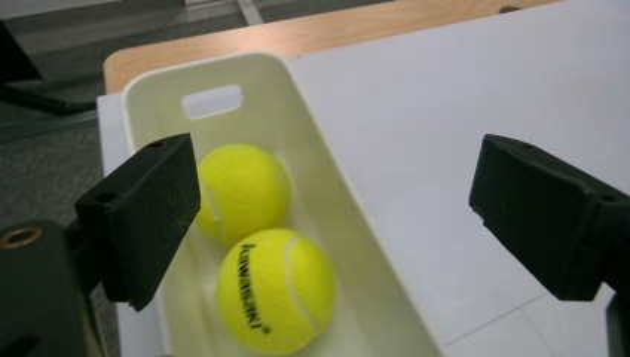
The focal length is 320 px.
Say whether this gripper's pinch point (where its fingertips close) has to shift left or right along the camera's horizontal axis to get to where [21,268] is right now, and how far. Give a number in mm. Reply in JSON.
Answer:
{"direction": "left", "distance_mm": 53}

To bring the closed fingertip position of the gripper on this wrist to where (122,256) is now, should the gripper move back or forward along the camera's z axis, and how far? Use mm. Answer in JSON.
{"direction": "back", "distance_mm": 42}

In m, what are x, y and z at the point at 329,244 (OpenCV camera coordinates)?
(0.009, 0.044, 0.216)

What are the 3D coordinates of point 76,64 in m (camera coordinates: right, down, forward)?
(-0.984, -0.470, 1.319)

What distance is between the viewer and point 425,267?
0.769ft

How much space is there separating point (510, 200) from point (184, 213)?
0.288 ft

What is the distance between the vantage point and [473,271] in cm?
23.4

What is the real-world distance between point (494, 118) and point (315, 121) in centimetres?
23.4

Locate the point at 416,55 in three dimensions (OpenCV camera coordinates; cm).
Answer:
(11.7, -14.2, 37.1)

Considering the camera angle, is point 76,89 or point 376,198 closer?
point 376,198

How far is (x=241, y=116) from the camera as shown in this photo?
0.242 meters

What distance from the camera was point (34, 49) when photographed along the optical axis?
135.2 cm

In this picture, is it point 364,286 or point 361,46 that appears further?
point 361,46

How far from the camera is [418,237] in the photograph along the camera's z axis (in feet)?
0.810

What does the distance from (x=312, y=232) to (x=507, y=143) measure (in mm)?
165

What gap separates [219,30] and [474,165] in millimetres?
1514

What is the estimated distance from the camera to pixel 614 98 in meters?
0.349

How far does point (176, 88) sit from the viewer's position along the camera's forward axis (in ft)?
0.680

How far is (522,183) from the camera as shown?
0.259 ft

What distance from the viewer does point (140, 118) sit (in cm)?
19.1

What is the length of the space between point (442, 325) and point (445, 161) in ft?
0.456

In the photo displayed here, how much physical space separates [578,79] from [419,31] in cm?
18.7

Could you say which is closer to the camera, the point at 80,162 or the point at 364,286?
the point at 364,286

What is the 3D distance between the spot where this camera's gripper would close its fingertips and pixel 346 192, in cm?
5.3

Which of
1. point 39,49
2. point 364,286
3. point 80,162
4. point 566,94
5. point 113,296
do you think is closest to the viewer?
point 113,296

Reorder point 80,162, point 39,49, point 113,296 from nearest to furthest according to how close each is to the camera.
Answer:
1. point 113,296
2. point 80,162
3. point 39,49

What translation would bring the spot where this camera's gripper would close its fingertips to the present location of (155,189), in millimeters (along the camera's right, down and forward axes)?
(-42, 7, -32)
